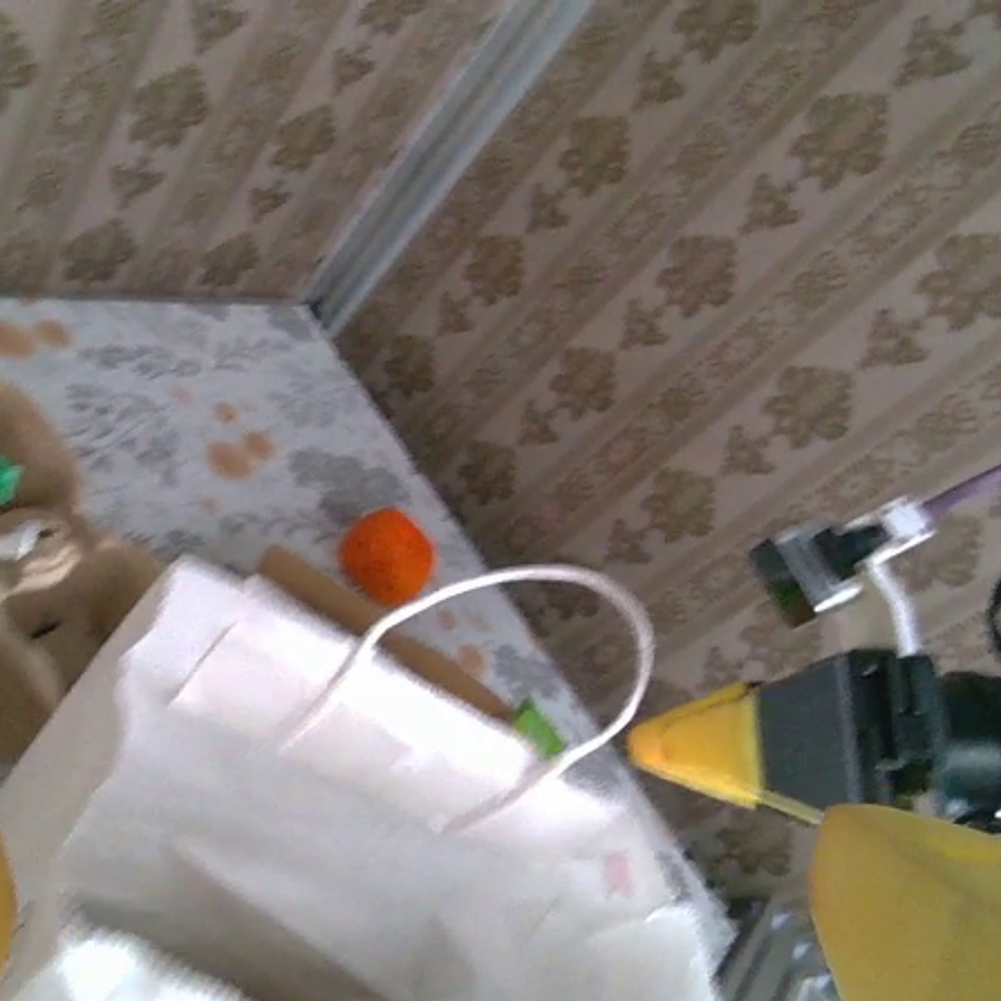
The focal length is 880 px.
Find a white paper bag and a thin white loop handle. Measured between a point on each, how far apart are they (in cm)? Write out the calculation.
White paper bag: at (522, 946), depth ≈ 33.0 cm
Thin white loop handle: at (466, 818), depth ≈ 30.5 cm
Gap in the image plane ≈ 6.1 cm
Depth gap = 33.0 - 30.5 = 2.5 cm
Straight-line distance = √(gap in the image plane² + depth gap²) = √(6.1² + 2.5²) = 6.6 cm
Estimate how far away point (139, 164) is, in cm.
65.2
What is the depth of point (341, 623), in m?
0.608
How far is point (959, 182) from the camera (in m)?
0.600
